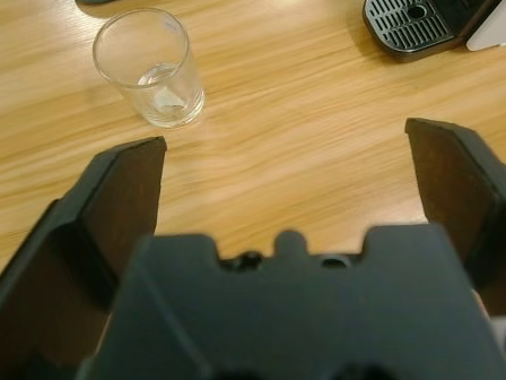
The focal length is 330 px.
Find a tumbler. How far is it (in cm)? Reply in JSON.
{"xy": [147, 67], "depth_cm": 34.3}
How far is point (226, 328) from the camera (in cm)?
4.6
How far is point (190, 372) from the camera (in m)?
0.042
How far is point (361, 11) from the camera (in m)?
0.376
